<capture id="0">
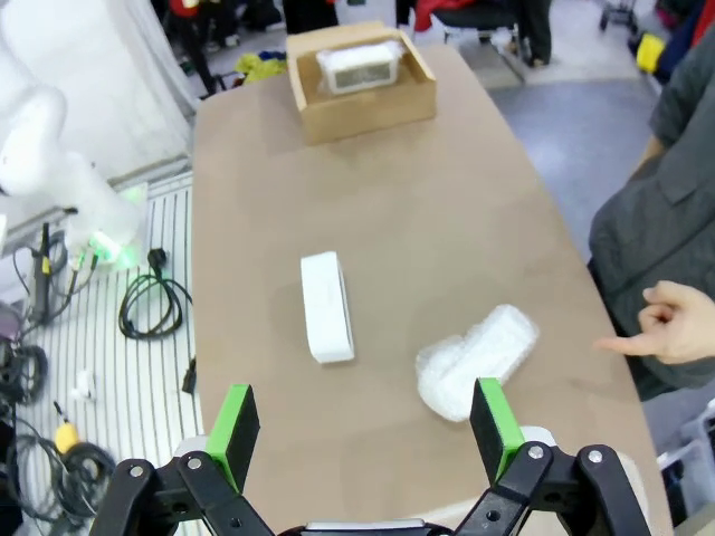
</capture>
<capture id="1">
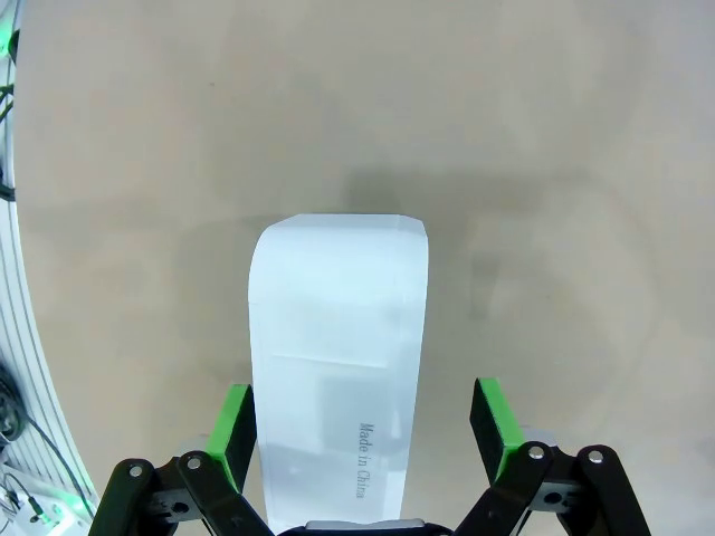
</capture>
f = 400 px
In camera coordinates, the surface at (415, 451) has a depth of 19.2 centimetres.
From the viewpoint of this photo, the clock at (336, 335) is 10.5 centimetres away.
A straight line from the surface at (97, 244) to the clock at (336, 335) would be 15.8 centimetres long.
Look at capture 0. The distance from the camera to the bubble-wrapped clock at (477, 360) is 43.2 centimetres.
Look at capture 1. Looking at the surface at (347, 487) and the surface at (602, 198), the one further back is the surface at (602, 198).
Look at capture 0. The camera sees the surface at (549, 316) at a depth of 52.8 centimetres.
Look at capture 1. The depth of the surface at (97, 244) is 18.5 centimetres.
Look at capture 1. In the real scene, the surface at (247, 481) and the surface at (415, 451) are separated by 10.0 centimetres, point to point.
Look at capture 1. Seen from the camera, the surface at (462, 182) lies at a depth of 15.9 centimetres.
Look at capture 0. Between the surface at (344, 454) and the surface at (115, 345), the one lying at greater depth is the surface at (115, 345).
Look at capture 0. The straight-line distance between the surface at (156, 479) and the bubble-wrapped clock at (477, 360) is 39.1 centimetres.
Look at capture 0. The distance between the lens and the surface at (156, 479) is 9.0 centimetres.
